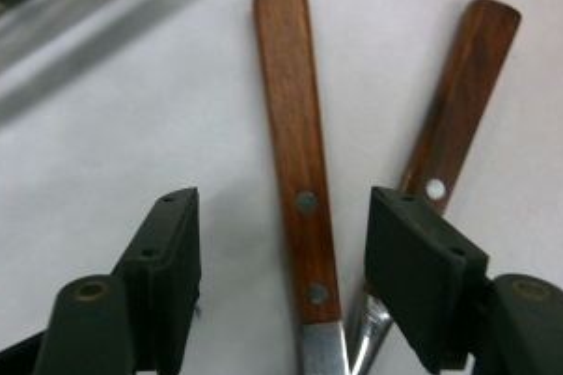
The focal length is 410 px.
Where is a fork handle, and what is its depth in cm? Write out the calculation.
Location: (461, 86)
Opposite edges: (437, 94), (483, 113)
Apparent size = √((483 − 437)² + (113 − 94)²) = 50 px
True size ≈ 1.5 cm
Depth = focal length × true size / apparent size = 410 × 1.5 / 50 = 12.3 cm
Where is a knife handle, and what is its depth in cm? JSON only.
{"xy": [297, 153], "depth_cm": 11.8}
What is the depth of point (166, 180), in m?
0.122
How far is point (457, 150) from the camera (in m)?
0.124
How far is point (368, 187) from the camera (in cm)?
13.0
